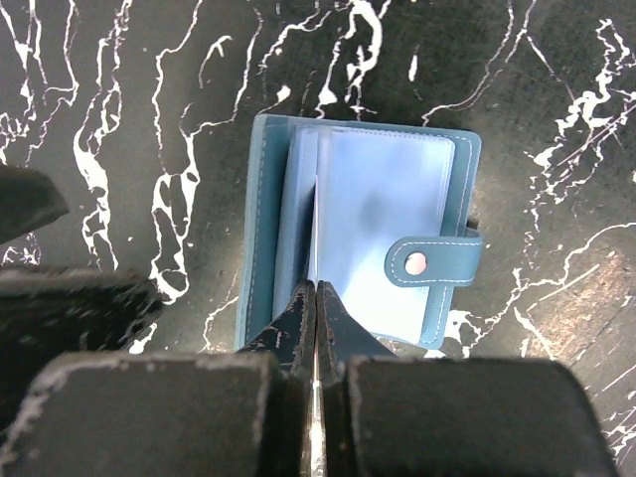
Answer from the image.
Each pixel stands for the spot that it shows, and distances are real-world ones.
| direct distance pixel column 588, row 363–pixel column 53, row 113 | 307 mm |
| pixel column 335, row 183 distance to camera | 171 mm |
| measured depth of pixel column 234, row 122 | 192 mm |
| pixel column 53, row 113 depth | 215 mm |
